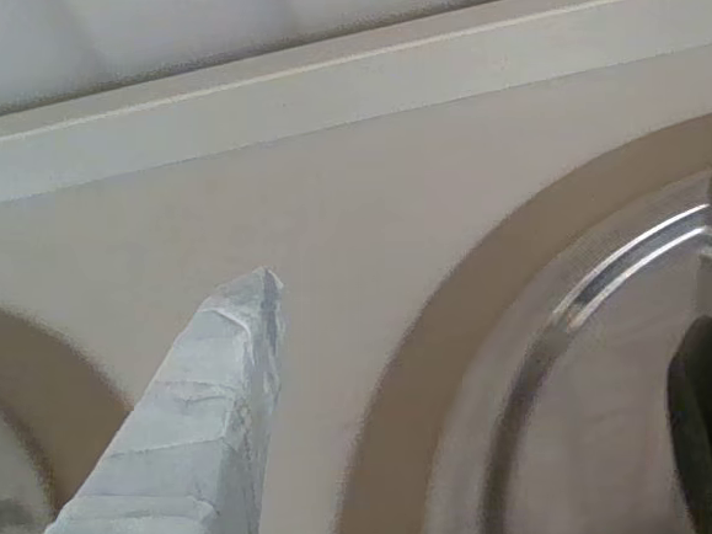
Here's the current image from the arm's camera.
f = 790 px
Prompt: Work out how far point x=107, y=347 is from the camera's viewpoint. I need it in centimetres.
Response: 23.6 centimetres

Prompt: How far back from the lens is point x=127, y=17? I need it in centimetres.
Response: 29.5 centimetres

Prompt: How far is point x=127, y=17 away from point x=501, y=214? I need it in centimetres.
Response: 15.7 centimetres

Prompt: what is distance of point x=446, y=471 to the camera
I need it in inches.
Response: 7.2 inches

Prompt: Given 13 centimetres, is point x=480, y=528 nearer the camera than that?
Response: No

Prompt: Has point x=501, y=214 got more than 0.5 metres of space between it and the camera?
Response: No

